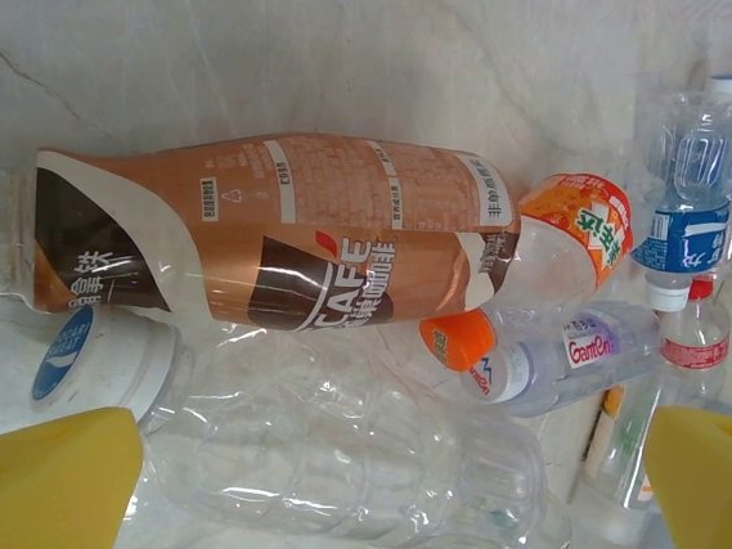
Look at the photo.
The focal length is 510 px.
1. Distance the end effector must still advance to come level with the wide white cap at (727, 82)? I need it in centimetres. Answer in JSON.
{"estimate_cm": 30.7}
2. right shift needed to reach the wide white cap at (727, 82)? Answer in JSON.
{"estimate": true}
